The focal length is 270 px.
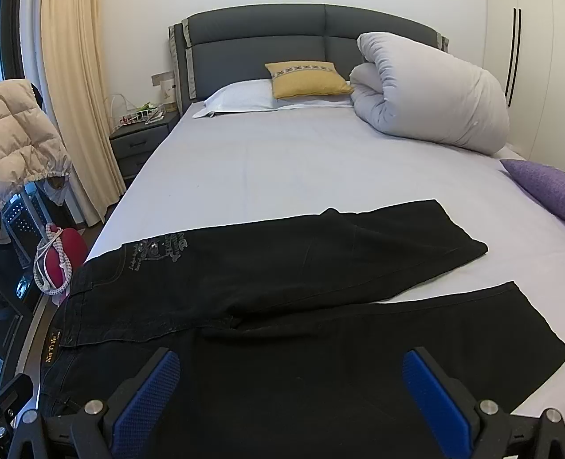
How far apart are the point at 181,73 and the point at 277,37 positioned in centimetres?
67.9

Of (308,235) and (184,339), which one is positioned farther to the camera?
(308,235)

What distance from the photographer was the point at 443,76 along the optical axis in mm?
769

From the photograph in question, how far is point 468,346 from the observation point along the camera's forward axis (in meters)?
0.264

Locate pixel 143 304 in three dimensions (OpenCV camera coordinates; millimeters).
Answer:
(-195, 98, 333)

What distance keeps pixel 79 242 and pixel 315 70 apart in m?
1.495

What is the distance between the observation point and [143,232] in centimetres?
47.6

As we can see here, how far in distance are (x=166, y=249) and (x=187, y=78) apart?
1.656 metres

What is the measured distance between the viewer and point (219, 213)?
1.693 ft

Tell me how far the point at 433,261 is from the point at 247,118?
41.04 inches

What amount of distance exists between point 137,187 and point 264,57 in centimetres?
142.5

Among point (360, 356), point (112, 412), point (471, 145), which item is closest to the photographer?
point (112, 412)

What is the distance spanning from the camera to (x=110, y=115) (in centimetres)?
163.7

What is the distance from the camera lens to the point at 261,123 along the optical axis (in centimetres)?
108.9

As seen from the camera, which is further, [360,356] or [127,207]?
[127,207]

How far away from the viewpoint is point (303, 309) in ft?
1.072

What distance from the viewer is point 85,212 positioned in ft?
4.823

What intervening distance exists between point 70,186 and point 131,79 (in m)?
0.933

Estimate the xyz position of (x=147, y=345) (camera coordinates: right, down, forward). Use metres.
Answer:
(-0.167, 0.135, 0.281)

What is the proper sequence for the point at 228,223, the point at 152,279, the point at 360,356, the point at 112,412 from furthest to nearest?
the point at 228,223 → the point at 152,279 → the point at 360,356 → the point at 112,412

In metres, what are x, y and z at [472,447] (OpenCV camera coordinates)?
(0.053, 0.058, 0.043)

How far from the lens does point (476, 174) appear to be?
70.2cm

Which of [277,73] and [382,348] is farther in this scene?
[277,73]
